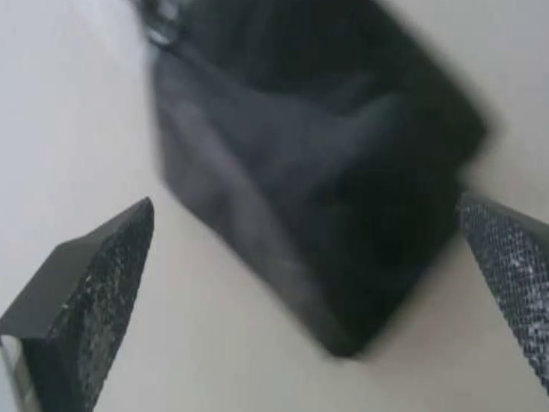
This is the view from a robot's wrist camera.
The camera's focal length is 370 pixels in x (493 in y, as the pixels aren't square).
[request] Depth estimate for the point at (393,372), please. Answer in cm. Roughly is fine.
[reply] Roughly 55 cm from the viewpoint.
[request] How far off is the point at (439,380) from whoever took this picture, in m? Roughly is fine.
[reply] 0.53 m, roughly.
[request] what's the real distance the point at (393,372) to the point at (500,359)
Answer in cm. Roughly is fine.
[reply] Roughly 14 cm.
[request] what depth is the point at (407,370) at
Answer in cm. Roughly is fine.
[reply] 54 cm from the camera.
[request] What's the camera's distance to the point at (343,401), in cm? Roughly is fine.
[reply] Estimated at 58 cm.
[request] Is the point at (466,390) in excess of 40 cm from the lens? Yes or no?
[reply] Yes
